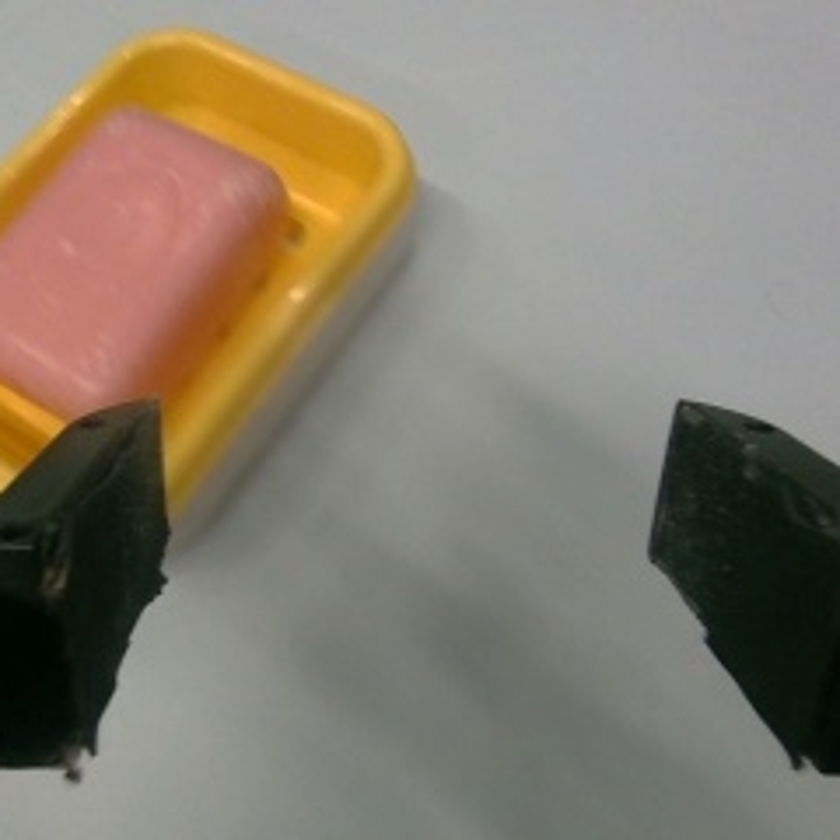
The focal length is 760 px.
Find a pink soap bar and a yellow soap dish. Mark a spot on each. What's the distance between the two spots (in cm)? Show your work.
Pink soap bar: pixel (92, 306), depth ≈ 16.9 cm
Yellow soap dish: pixel (180, 75), depth ≈ 21.3 cm
Offset across the image ≈ 7.2 cm
Depth offset = 21.3 - 16.9 = 4.4 cm
Straight-line distance = √(offset across the image² + depth offset²) = √(7.2² + 4.4²) = 8.4 cm
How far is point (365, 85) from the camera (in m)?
0.24
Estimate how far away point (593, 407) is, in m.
0.20
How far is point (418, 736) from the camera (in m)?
0.17
